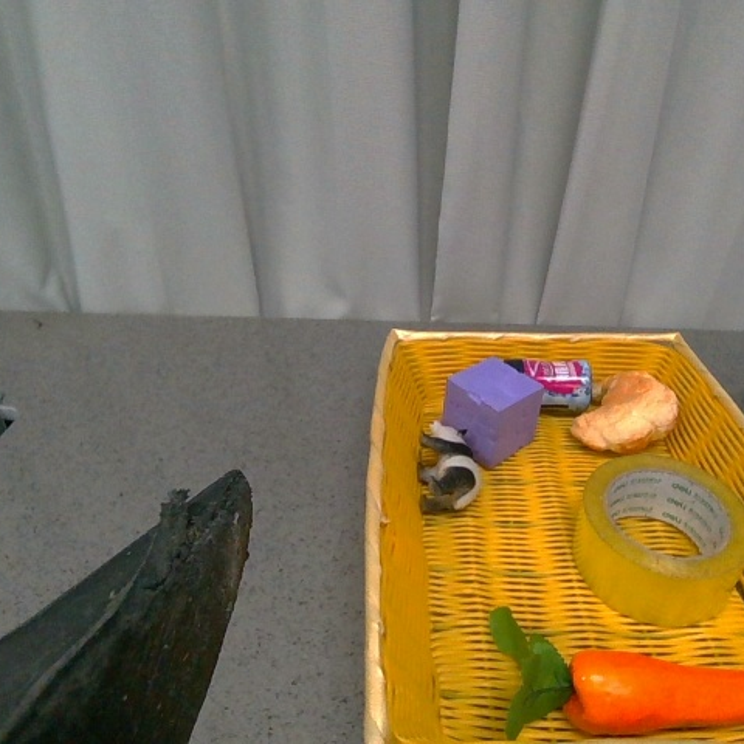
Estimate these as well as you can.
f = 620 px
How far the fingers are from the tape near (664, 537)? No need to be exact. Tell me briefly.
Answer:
0.39 m.
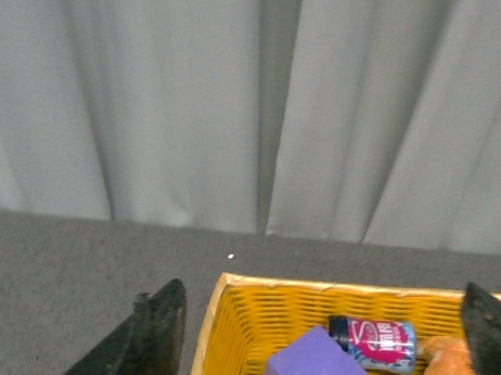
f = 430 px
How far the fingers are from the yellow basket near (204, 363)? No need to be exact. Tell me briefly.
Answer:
0.26 m.
